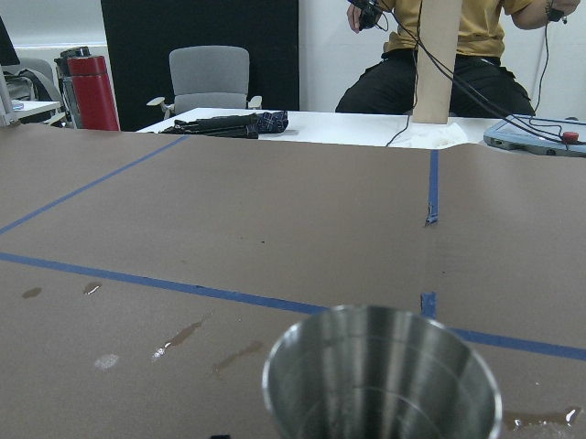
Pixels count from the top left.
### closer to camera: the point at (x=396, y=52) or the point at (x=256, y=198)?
point at (x=256, y=198)

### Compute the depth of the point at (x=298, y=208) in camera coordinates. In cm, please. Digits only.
45

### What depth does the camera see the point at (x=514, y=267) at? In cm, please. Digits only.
34

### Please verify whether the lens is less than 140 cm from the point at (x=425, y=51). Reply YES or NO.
YES

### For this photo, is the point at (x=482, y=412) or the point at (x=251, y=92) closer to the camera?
point at (x=482, y=412)

